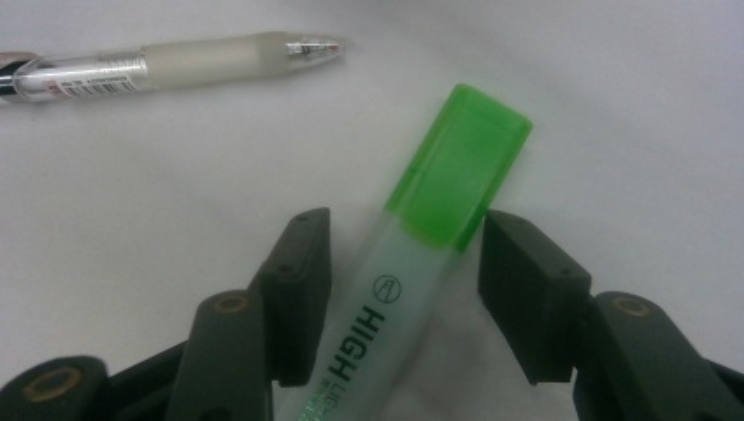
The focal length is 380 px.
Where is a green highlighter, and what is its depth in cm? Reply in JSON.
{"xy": [469, 151], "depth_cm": 9.5}
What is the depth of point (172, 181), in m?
0.110
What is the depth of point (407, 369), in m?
0.106
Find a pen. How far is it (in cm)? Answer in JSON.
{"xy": [192, 64], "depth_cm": 10.3}
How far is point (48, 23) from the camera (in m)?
0.113
